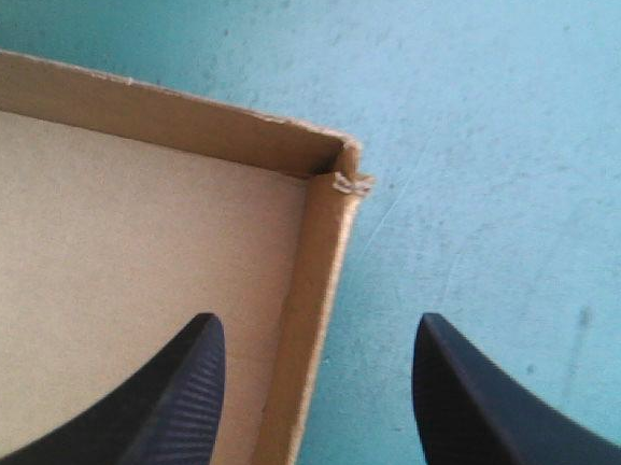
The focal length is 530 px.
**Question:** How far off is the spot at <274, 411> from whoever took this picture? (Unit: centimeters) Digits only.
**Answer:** 23.4

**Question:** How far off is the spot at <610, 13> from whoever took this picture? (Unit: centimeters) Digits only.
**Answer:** 26.7

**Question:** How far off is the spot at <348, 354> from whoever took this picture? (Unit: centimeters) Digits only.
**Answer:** 27.0

